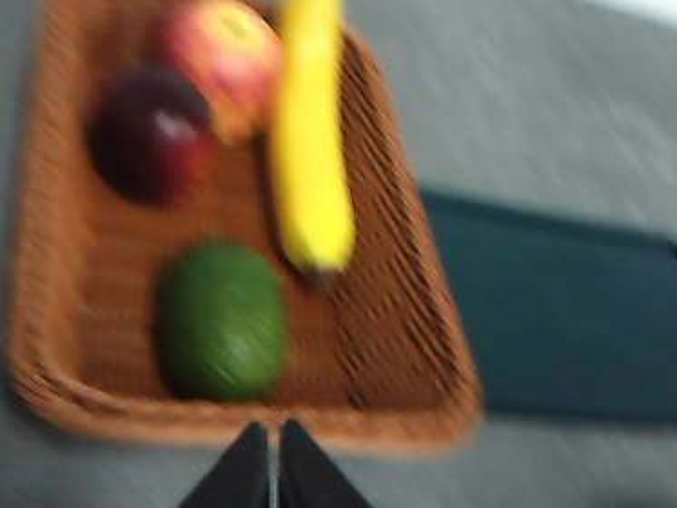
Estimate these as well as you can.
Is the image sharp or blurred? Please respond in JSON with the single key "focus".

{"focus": "blurred"}

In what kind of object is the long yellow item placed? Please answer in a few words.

In a brown basket

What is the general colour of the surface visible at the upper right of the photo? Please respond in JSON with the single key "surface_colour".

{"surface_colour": "grey"}

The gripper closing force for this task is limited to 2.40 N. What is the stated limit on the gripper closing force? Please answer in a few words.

2.40 N

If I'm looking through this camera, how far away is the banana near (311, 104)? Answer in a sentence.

The banana near (311, 104) sits 17.7in from the camera.

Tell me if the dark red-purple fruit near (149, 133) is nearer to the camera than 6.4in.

No.

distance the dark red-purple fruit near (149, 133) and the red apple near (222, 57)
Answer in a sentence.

The 3D distance between the dark red-purple fruit near (149, 133) and the red apple near (222, 57) comes to 2.6in.

